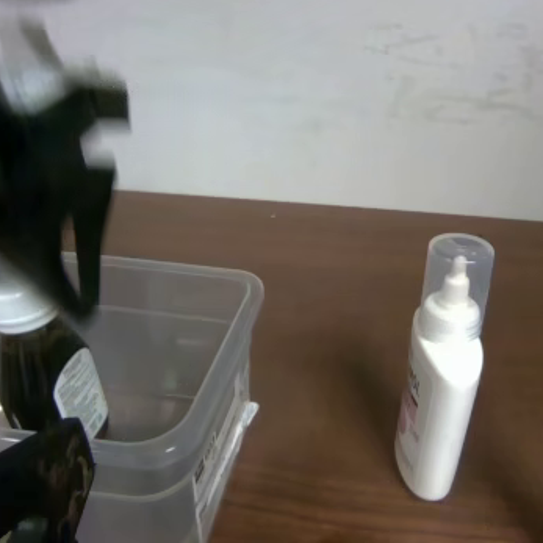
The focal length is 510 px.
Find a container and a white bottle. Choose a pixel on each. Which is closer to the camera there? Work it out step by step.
Container: pixel (168, 334), depth ~ 31.0 cm
White bottle: pixel (445, 356), depth ~ 23.5 cm
Compare the depths: 23.5 < 31.0
Closer: white bottle
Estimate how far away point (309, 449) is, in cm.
30.4
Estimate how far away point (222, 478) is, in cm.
27.1
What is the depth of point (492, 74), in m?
0.544
